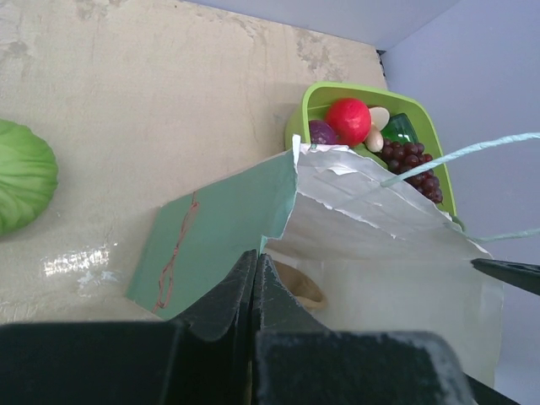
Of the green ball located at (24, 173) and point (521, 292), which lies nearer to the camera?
The green ball located at (24, 173) is closest.
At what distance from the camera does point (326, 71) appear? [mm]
It's roughly 620mm from the lens.
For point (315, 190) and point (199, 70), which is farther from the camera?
point (199, 70)
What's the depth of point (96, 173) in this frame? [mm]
Roughly 354mm.
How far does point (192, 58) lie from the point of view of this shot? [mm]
I'd say 456mm.
